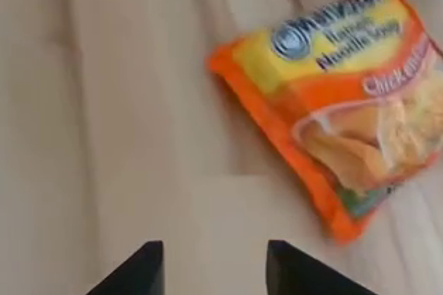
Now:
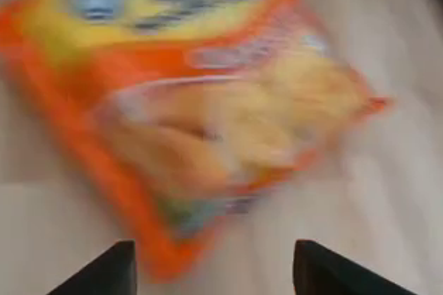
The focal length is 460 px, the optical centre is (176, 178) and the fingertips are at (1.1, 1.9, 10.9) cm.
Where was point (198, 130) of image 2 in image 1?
[367, 140]
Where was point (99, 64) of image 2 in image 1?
[298, 92]
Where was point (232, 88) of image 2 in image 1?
[388, 108]
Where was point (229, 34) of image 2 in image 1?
[382, 65]
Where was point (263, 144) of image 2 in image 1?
[408, 148]
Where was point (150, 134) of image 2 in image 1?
[335, 144]
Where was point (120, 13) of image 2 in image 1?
[308, 51]
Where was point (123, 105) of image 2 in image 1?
[315, 122]
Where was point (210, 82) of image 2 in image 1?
[373, 104]
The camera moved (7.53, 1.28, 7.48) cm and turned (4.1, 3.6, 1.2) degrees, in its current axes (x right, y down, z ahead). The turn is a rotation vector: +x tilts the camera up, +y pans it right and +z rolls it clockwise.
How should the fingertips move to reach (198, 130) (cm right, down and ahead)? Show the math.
Same point in image 1: (367, 140)
Lens distortion: small
Without the rotation = (367, 140) rotated by (-4.1, -3.6, -1.2) degrees = (333, 170)
Shift in x = 333 - 198 = 135 px
Pixels from centre = 333 - 176 = 157 px
Depth = (focal length × move right - pixels from centre × move ahead) / shift = (460 × 7.53 - 157 × 7.48) / 135 = (3463.8 - 1174.36) / 135 = 2289.44 / 135 = 17.0 cm
Right of the camera = (x - centre x) × depth / focal length = (198 - 176) × 17.0 / 460 = 0.8 cm
Down from the camera = (y - centre y) × depth / focal length = (130 - 178) × 17.0 / 460 = -1.8 cm
From the fingertips = (right, down, depth) - fingertips = (0.8, -1.8, 17.0) - (1.1, 1.9, 10.9) = (-0.3, -3.7, 6.1) cm
Between the fingers? no
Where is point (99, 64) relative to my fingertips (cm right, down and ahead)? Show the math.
Same point in image 1: (298, 92)
Lens distortion: small
Without the rotation = (298, 92) rotated by (-4.1, -3.6, -1.2) degrees = (265, 124)
Shift in x = 265 - 99 = 166 px
Pixels from centre = 265 - 176 = 89 px
Depth = (focal length × move right - pixels from centre × move ahead) / shift = (460 × 7.53 - 89 × 7.48) / 166 = (3463.8 - 665.72) / 166 = 2798.08 / 166 = 16.9 cm
Right of the camera = (x - centre x) × depth / focal length = (99 - 176) × 16.9 / 460 = -2.8 cm
Down from the camera = (y - centre y) × depth / focal length = (64 - 178) × 16.9 / 460 = -4.2 cm
From the fingertips = (right, down, depth) - fingertips = (-2.8, -4.2, 16.9) - (1.1, 1.9, 10.9) = (-3.9, -6.1, 6.0) cm
Between the fingers? no
